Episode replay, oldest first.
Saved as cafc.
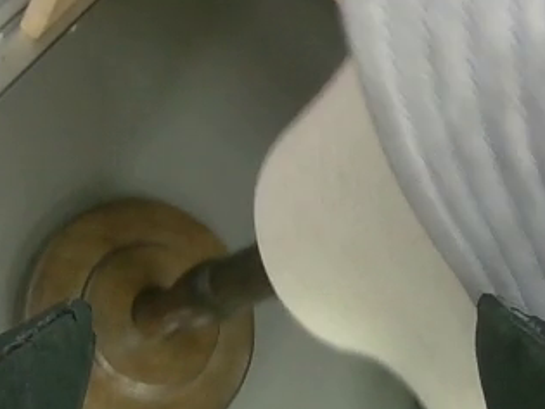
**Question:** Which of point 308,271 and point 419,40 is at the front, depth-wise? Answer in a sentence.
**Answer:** Of point 308,271 and point 419,40, the lower depth value goes to point 419,40.

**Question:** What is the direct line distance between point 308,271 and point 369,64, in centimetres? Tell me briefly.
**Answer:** Straight-line distance, point 308,271 to point 369,64: 12.1cm.

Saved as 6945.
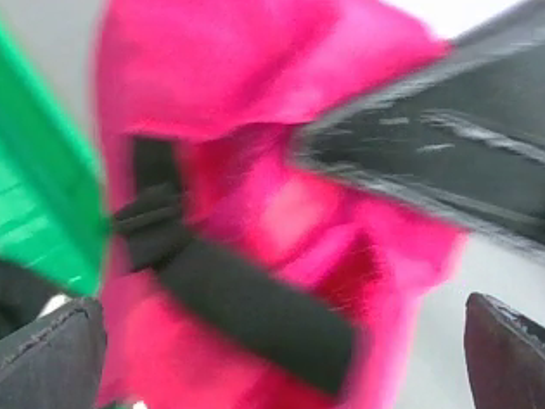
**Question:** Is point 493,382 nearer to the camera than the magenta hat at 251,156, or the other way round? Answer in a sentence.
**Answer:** Comparing the magenta hat at 251,156 and point 493,382, the smaller distance from the camera belongs to point 493,382.

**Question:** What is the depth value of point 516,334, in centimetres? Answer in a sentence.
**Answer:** The depth of point 516,334 is 11.5cm.

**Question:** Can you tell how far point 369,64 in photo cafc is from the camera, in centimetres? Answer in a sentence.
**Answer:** The distance between the lens and point 369,64 in photo cafc is 12.3cm.

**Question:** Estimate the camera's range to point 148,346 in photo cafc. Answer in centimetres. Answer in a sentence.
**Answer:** From the lens, point 148,346 in photo cafc is about 40.0cm away.

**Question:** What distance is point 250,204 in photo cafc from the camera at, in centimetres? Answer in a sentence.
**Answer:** The range from the camera to point 250,204 in photo cafc is 51.3cm.

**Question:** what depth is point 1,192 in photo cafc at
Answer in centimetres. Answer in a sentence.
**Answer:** Point 1,192 in photo cafc has a depth from the camera of 40.6cm.

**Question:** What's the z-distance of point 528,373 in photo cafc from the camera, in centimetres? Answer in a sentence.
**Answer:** From where the picture was taken, point 528,373 in photo cafc is about 11.4cm away.

